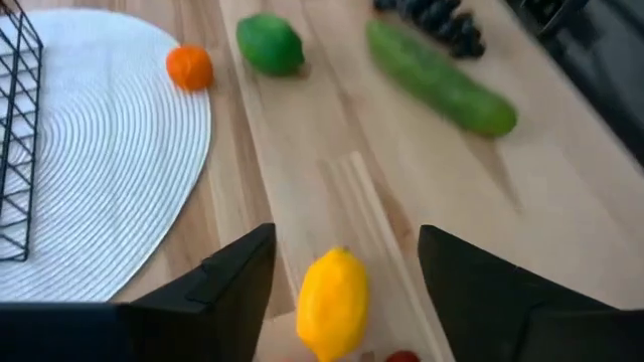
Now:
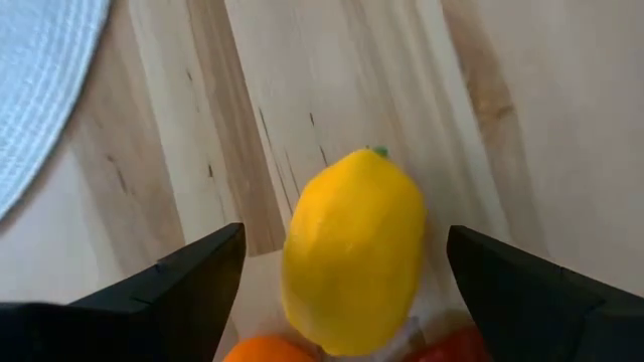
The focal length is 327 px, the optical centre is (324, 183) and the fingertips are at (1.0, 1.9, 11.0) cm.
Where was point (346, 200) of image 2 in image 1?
[330, 273]
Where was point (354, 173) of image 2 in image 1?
[333, 260]
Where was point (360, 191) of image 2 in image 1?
[337, 268]
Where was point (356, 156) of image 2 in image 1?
[334, 251]
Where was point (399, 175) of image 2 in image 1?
[355, 257]
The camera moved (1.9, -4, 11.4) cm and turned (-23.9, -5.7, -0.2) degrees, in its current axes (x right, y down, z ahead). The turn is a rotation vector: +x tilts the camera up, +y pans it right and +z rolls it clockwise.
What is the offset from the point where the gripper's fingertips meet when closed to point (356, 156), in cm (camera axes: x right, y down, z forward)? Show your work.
In image 1: (334, 251)
Lens distortion: small
Corrected for the turn = (334, 251) rotated by (23.9, 5.7, 0.2) degrees = (367, 113)
Shift in y = 113 - 156 = -43 px
Pixels from centre = 113 - 183 = -70 px
Depth = (focal length · move down - pixels from centre · move ahead) / shift = (327 · (-4) - (-70) · 11.4) / (-43) = (-1308 - (-798)) / (-43) = -510 / (-43) = 11.9 cm
Right of the camera = (x - centre x) · depth / focal length = (356 - 324) · 11.9 / 327 = 1.2 cm
Down from the camera = (y - centre y) · depth / focal length = (156 - 183) · 11.9 / 327 = -1.0 cm
Offset = (right, down, depth) - fingertips = (1.2, -1.0, 11.9) - (1.0, 1.9, 11.0) = (0.2, -2.9, 0.9) cm
Would closing now pinch that exact spot? no
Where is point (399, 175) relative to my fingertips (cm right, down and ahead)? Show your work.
In image 1: (355, 257)
Lens distortion: small
Corrected for the turn = (355, 257) rotated by (23.9, 5.7, 0.2) degrees = (388, 119)
Shift in y = 119 - 175 = -56 px
Pixels from centre = 119 - 183 = -64 px
Depth = (focal length · move down - pixels from centre · move ahead) / shift = (327 · (-4) - (-64) · 11.4) / (-56) = (-1308 - (-729.6)) / (-56) = -578.4 / (-56) = 10.3 cm
Right of the camera = (x - centre x) · depth / focal length = (399 - 324) · 10.3 / 327 = 2.4 cm
Down from the camera = (y - centre y) · depth / focal length = (175 - 183) · 10.3 / 327 = -0.3 cm
Offset = (right, down, depth) - fingertips = (2.4, -0.3, 10.3) - (1.0, 1.9, 11.0) = (1.4, -2.2, -0.7) cm
Would closing now pinch that exact spot? no
